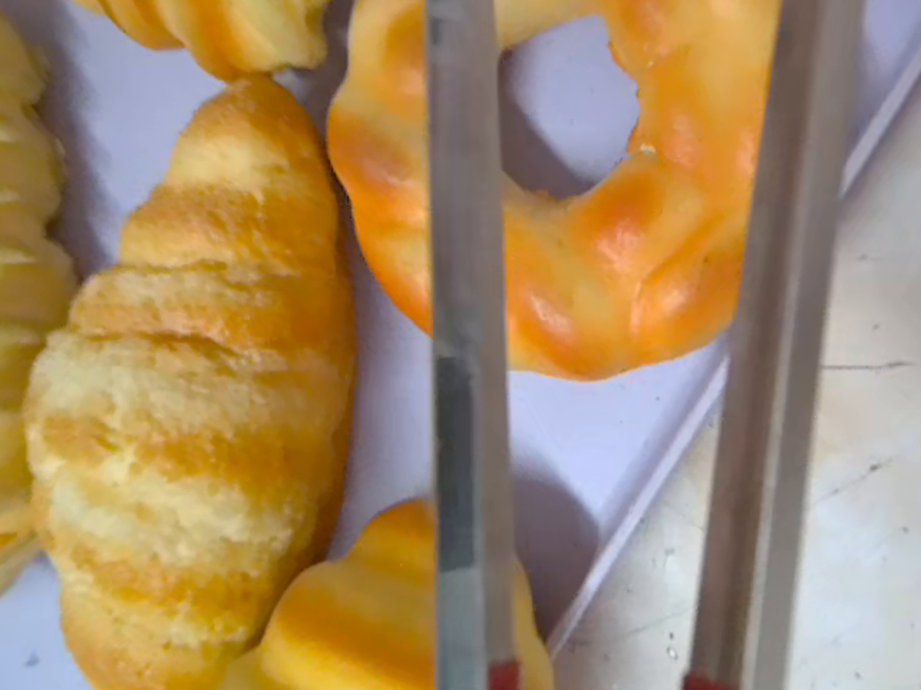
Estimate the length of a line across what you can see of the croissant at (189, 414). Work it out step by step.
Actual span ≈ 6.6 cm
Opposite edges: (57, 332), (336, 506)
Apparent span = sqrt((336 - 57)^2 + (506 - 332)^2) = 329 px
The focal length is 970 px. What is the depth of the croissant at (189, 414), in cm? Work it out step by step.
Depth = focal length * actual span / apparent span = 970 * 6.6 / 329 = 19.5 cm
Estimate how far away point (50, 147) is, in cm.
24.1
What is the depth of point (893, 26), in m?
0.200
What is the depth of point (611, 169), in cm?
19.6
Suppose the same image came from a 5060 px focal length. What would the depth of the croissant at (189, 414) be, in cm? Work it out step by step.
Depth = focal length * actual span / apparent span = 5060 * 6.6 / 329 = 101.5 cm
